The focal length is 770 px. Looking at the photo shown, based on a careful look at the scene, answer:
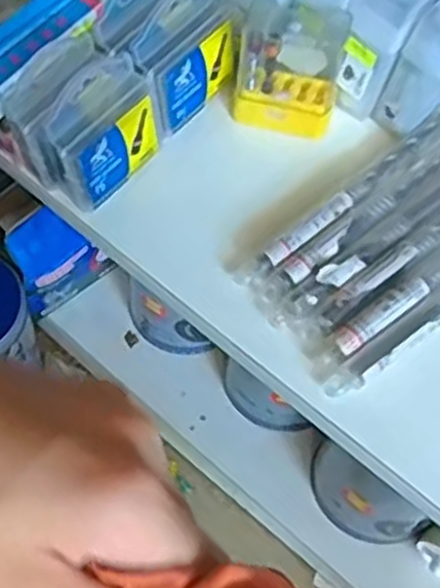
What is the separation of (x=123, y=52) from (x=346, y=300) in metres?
0.197

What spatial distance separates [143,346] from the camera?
0.784 m

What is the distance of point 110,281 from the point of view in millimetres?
809

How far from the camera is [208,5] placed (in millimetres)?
501

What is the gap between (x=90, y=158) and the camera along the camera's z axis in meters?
0.463

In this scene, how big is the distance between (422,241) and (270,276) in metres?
0.091

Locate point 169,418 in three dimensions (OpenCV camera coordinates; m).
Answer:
(-0.050, 0.123, 0.750)

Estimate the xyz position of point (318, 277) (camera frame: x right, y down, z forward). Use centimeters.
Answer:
(5.5, -0.8, 46.4)

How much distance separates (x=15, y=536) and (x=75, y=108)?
1.054 ft

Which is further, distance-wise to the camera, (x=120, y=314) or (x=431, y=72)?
(x=120, y=314)

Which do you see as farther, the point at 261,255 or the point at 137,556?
the point at 261,255

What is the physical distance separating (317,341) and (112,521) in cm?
27.1

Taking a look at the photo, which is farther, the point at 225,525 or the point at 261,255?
the point at 225,525

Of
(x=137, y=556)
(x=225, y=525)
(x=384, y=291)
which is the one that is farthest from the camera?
(x=225, y=525)

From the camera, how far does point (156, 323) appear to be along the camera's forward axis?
2.387 ft

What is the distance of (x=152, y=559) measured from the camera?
0.200 m

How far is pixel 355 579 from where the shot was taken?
27.80 inches

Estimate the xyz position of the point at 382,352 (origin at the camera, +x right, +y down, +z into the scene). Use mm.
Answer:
(88, 34, 443)

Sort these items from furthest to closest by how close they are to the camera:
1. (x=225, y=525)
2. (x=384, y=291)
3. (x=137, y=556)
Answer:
(x=225, y=525), (x=384, y=291), (x=137, y=556)

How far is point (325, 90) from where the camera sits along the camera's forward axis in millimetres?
514

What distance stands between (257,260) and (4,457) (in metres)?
0.298

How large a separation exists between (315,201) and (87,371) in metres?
0.409

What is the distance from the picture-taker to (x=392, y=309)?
17.95 inches
